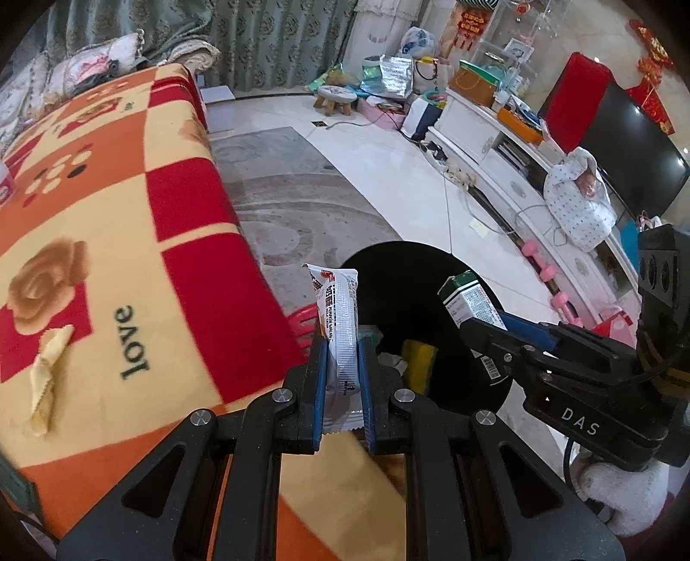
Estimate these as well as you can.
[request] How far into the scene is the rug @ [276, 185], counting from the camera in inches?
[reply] Roughly 38.5 inches
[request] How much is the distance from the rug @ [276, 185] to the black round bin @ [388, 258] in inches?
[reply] Roughly 33.2 inches
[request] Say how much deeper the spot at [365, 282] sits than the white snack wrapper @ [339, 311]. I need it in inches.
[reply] Roughly 7.0 inches
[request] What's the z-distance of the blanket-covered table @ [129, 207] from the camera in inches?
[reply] Roughly 7.7 inches
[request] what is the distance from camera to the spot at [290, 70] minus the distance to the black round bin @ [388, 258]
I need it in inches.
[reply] Roughly 51.5 inches
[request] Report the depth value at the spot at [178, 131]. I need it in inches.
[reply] Roughly 11.1 inches
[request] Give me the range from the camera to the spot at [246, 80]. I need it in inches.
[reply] Roughly 57.7 inches
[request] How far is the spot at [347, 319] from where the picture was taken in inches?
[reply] Roughly 4.4 inches
